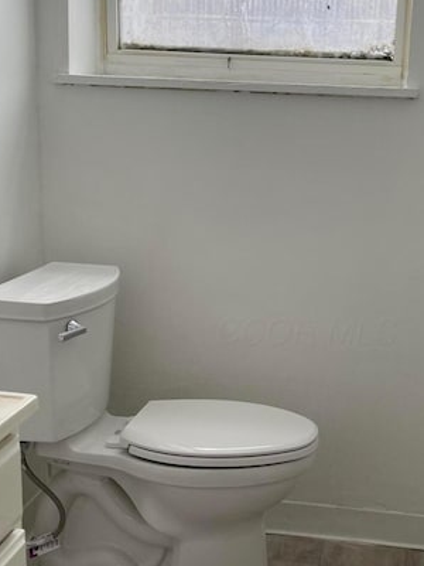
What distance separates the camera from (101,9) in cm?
257

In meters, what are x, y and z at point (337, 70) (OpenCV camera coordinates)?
(0.33, -0.56, 2.41)

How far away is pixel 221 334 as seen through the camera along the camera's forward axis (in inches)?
98.2

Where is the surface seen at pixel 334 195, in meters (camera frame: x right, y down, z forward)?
(0.32, -0.23, 2.35)

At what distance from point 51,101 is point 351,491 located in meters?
1.34

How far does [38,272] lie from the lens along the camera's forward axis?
2334 millimetres

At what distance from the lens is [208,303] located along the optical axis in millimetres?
2488

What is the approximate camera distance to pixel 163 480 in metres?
2.05

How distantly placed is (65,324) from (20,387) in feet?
0.56

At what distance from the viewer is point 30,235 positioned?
8.12ft

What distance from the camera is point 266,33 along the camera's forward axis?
246cm

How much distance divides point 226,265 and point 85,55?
0.68m

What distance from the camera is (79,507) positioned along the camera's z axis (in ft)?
7.46

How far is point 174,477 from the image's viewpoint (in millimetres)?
2031

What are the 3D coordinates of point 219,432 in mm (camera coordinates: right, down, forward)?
(19, 350, 2113)

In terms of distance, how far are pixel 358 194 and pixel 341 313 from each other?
0.32 meters

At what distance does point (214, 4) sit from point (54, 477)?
1307 mm

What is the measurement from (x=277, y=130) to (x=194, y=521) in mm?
1006
